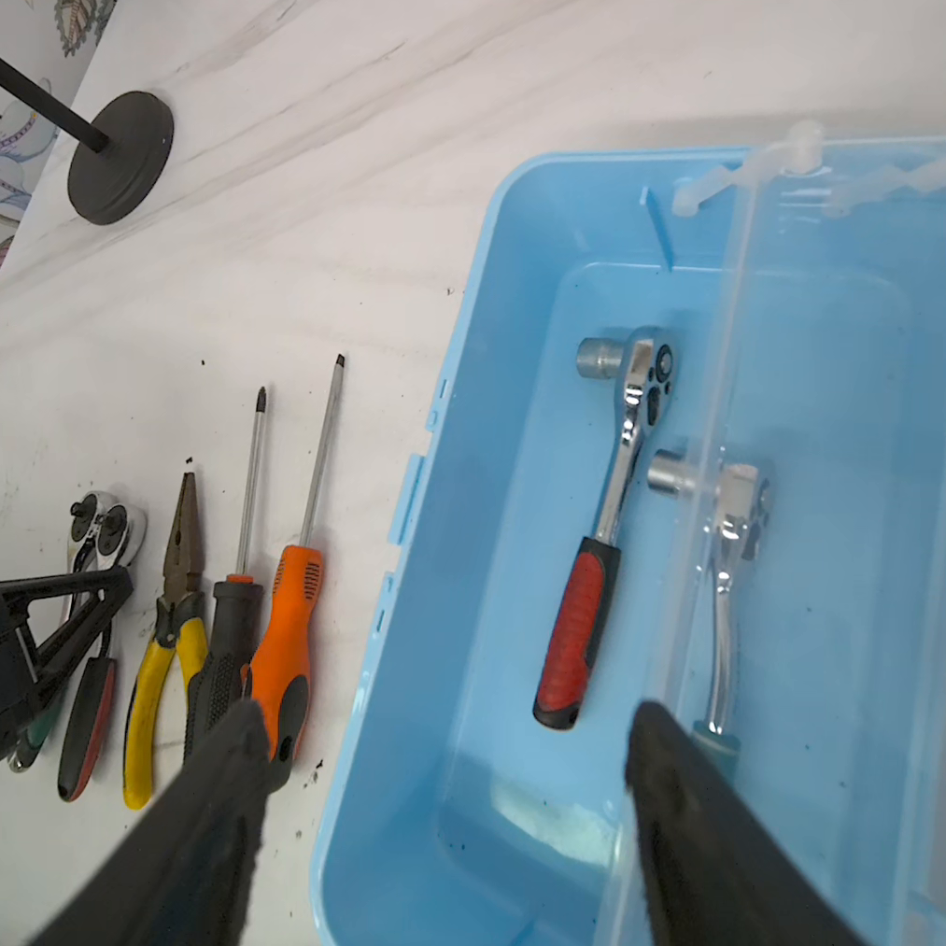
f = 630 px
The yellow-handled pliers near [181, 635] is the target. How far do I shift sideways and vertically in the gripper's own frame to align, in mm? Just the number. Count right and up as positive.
[-136, -177]
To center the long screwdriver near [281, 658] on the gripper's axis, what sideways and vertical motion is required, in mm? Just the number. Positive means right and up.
[-71, -150]
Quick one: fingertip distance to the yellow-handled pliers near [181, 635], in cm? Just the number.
28.9
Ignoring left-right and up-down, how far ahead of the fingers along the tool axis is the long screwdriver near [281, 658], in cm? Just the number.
14.6
